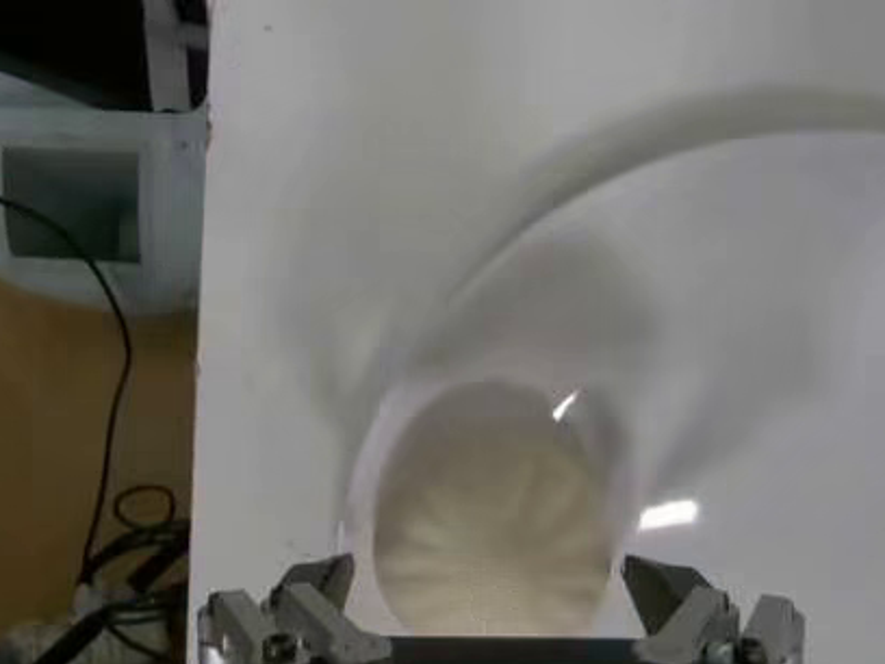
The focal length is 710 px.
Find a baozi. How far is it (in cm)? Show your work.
Position in the image: (493, 532)
Opposite edges: (378, 508), (604, 508)
Span in pixels = 604 - 378 = 226 px
Physical span ≈ 7.2 cm
Depth = focal length · physical span / span in pixels = 710 · 7.2 / 226 = 22.6 cm
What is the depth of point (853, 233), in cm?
23.4
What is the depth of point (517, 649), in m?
0.157
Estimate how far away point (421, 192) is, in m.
0.265
